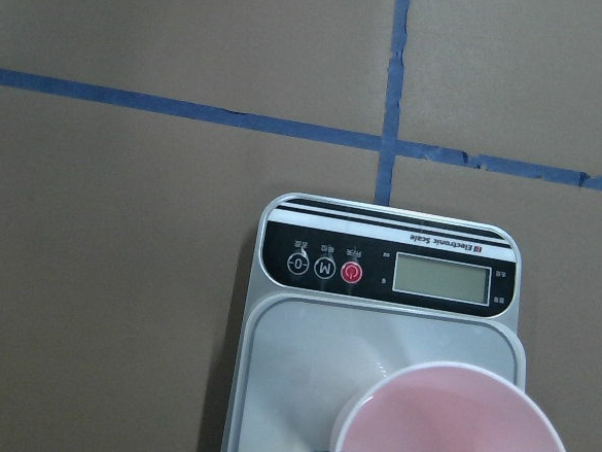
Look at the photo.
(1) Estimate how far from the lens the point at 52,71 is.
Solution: I'd estimate 28.0cm.
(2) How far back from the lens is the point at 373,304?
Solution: I'd say 24.5cm.
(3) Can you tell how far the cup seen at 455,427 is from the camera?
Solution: 22.1cm or so.
